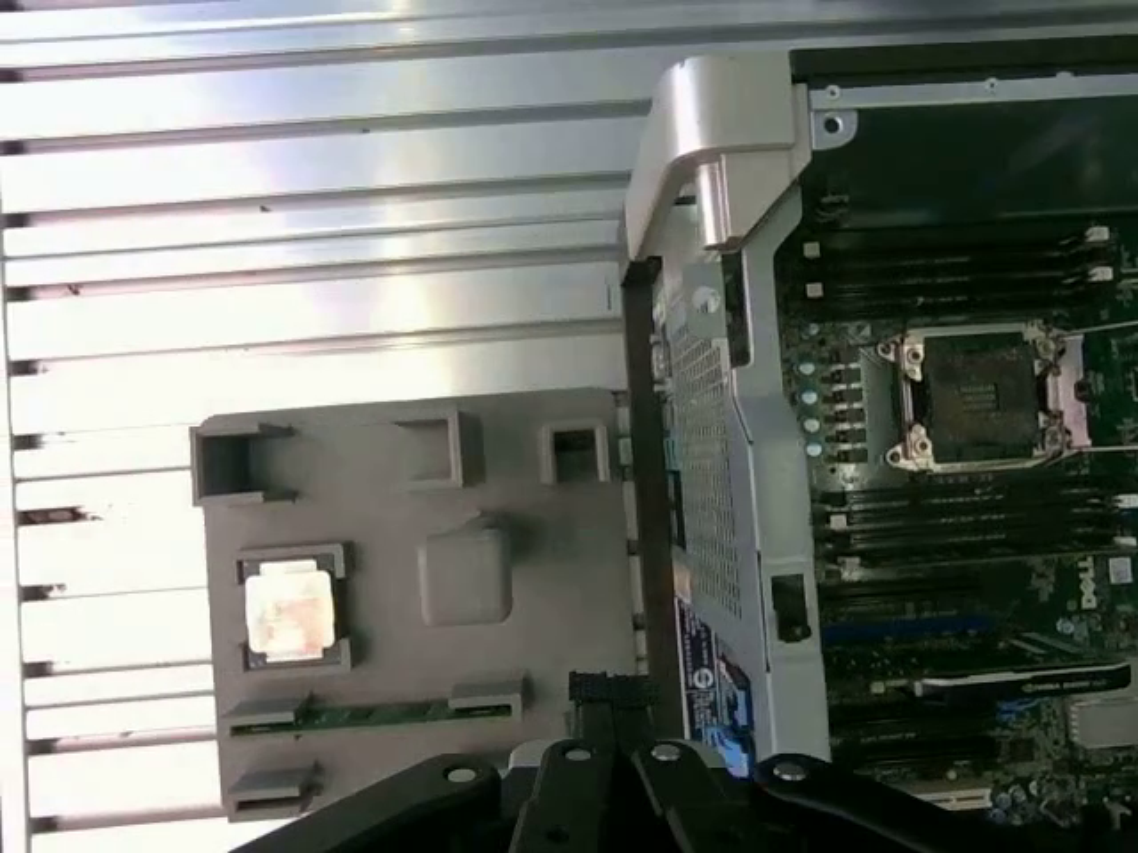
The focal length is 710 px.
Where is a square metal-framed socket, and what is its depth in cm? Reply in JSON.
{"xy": [984, 395], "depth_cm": 36.2}
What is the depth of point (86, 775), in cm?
36.2
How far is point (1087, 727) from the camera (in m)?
0.352
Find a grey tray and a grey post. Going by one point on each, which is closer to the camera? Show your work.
Grey tray: pixel (534, 660), depth: about 36.4 cm
Grey post: pixel (468, 578), depth: about 22.7 cm
Compare the depths: 22.7 < 36.4
Answer: grey post
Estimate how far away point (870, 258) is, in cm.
36.4
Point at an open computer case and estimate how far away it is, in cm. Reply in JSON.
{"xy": [719, 143], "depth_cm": 21.1}
